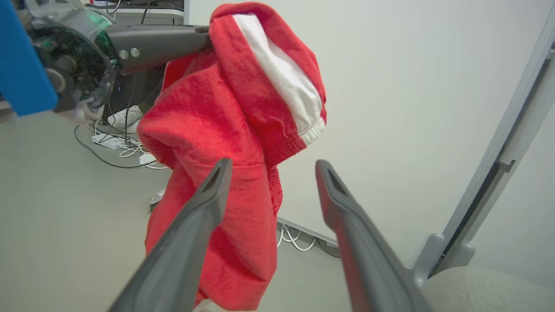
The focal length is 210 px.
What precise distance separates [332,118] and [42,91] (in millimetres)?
612

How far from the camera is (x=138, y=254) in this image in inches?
26.29

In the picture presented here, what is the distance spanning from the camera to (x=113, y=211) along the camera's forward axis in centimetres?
82.3

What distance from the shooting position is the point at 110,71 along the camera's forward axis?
111 mm

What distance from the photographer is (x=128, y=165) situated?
3.755 feet

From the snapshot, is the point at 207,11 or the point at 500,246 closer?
the point at 500,246

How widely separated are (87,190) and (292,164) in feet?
2.98

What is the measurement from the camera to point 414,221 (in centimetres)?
62.4

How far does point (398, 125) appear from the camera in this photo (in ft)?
1.87

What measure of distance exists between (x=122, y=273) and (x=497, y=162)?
1.05m

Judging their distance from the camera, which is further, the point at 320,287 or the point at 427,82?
the point at 320,287

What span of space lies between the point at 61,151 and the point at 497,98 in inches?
74.30

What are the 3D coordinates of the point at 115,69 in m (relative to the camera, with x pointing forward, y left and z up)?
(0.115, 0.089, 0.047)

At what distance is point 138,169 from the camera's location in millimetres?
1137

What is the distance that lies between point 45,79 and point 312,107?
13.6 centimetres

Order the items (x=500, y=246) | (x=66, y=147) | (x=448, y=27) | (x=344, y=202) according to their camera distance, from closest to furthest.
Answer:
(x=344, y=202) → (x=448, y=27) → (x=500, y=246) → (x=66, y=147)

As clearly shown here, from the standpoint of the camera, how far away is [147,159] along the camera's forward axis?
1222 millimetres

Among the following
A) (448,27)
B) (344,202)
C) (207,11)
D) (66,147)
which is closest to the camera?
(344,202)

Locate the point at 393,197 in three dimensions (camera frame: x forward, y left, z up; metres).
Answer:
(0.630, -0.352, -0.128)

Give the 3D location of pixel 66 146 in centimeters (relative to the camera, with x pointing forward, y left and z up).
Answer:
(125.2, 127.1, 5.4)

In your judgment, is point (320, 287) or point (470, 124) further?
point (320, 287)

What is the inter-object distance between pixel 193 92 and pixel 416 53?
0.59 meters

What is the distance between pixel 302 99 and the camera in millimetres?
139
